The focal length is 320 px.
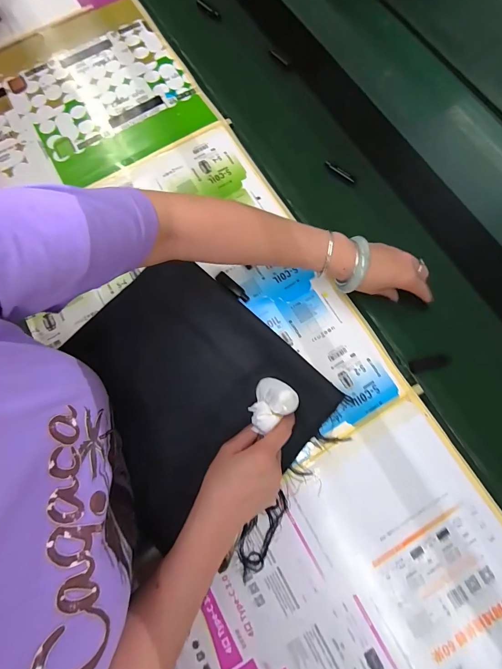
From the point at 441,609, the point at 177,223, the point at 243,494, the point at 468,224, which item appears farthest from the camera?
the point at 468,224

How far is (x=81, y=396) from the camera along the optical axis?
0.922 feet

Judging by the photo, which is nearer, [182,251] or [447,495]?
[182,251]

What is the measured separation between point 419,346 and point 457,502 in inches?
7.37

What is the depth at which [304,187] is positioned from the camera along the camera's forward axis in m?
0.502

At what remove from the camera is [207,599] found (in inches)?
15.77

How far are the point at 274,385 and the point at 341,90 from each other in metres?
0.508

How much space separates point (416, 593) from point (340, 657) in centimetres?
10.5

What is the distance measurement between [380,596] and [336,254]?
1.261 ft

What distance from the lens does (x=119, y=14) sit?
20.70 inches

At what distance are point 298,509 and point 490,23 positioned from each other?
956 mm

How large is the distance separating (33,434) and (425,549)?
0.423m

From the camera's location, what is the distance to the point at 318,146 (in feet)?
1.678

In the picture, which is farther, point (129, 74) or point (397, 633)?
point (129, 74)

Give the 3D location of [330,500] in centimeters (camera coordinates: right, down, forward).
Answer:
(9.4, 19.3, 40.9)

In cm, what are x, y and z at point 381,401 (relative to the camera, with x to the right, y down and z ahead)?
(16.6, 8.1, 42.2)

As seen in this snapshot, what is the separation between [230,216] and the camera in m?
0.321

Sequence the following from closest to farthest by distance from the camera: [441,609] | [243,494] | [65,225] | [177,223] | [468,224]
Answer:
[65,225]
[177,223]
[243,494]
[441,609]
[468,224]

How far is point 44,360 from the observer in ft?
0.853

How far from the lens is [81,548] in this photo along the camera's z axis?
9.93 inches

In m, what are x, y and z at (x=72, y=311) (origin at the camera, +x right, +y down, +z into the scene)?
(-0.253, -0.037, 0.456)

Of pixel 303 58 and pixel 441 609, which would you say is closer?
pixel 441 609

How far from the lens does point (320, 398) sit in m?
0.415
